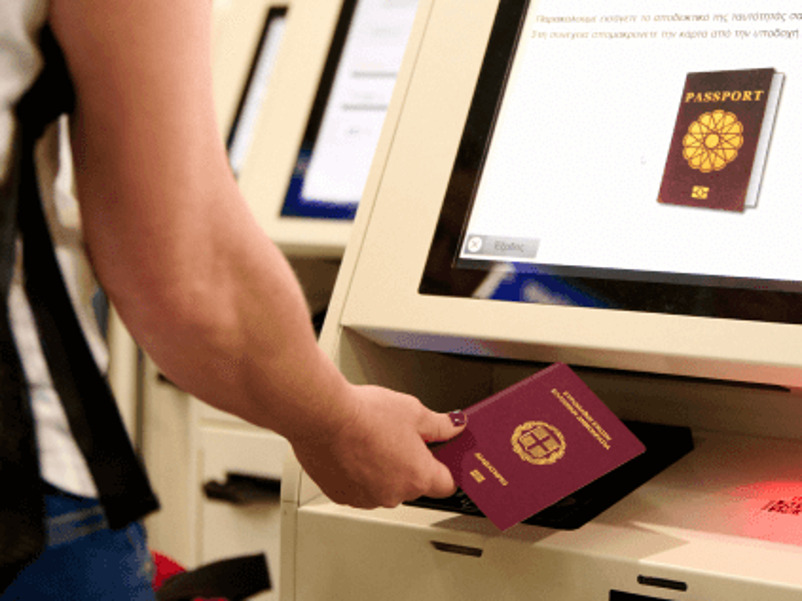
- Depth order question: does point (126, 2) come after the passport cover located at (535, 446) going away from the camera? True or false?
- false
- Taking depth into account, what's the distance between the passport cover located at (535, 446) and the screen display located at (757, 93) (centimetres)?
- 30 cm
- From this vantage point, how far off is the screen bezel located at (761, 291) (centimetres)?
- 122 cm
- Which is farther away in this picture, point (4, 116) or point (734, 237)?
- point (734, 237)
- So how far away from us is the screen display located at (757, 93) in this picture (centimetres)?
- 127 cm
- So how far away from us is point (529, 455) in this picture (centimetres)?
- 120 cm
